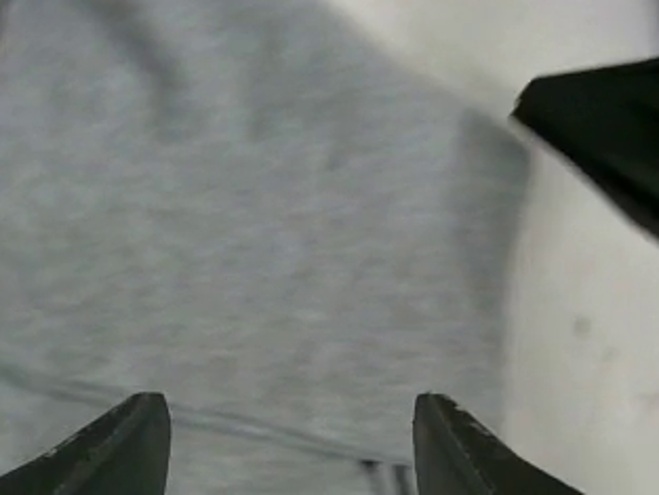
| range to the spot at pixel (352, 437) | 25.5 centimetres. |
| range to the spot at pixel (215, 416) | 23.1 centimetres. |
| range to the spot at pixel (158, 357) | 22.9 centimetres. |
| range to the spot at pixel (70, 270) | 21.7 centimetres. |
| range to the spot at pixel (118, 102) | 22.7 centimetres. |
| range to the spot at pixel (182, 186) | 24.2 centimetres. |
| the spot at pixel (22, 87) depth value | 21.2 centimetres. |
